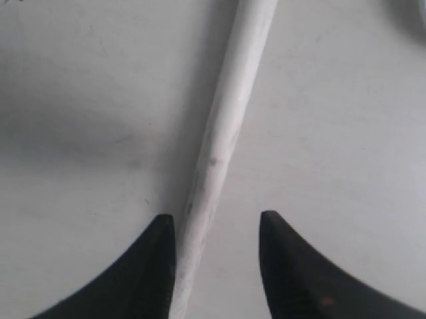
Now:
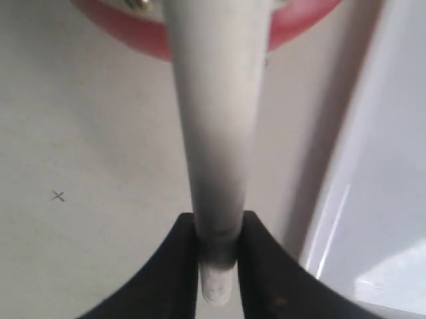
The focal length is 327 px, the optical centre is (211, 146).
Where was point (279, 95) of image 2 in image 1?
out of view
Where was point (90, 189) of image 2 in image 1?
out of view
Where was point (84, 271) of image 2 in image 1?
[96, 108]
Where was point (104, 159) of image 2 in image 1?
out of view
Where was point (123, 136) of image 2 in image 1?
out of view
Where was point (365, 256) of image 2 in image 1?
out of view
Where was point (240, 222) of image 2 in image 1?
on the gripper
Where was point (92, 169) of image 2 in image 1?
out of view
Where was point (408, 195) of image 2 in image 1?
out of view
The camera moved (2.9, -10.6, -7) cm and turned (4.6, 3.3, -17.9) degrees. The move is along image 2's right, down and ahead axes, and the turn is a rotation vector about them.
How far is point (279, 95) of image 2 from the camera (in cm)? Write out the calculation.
In image 1: out of view, so can't triangulate
Depth ≈ 19.2 cm
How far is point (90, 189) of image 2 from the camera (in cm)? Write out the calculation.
In image 1: out of view, so can't triangulate
Depth ≈ 20.8 cm
